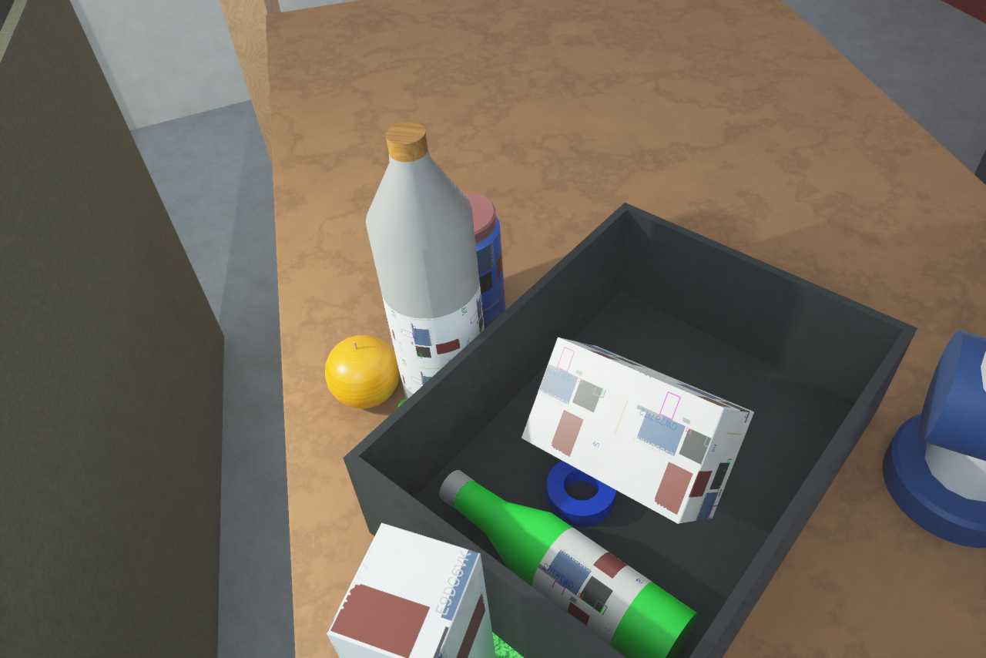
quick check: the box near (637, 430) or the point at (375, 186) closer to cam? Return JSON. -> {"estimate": "box near (637, 430)"}
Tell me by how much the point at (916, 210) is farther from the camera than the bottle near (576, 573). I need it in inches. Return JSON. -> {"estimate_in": 14.1}
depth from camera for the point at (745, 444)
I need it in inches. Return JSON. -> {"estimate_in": 29.4}
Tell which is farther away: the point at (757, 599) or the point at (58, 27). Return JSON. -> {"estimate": "point at (58, 27)"}
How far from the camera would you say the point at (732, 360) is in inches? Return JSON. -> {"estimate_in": 32.2}
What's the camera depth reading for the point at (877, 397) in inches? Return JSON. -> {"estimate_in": 26.8}
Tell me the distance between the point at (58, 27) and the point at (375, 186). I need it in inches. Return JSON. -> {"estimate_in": 26.4}
